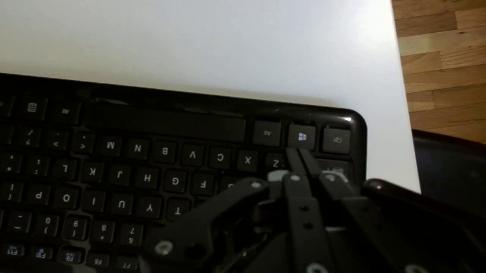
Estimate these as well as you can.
Prompt: The Ctrl key near (336, 140): how wide?
Options: 19 millimeters | 33 millimeters
Response: 19 millimeters

Prompt: The Ctrl key near (336, 140) — depth?
Options: 188 millimeters | 108 millimeters
Response: 188 millimeters

Prompt: If you stretched a string from the Ctrl key near (336, 140) straight to the Alt key near (266, 133), how long would it be?
Options: 47 millimeters | 78 millimeters
Response: 47 millimeters

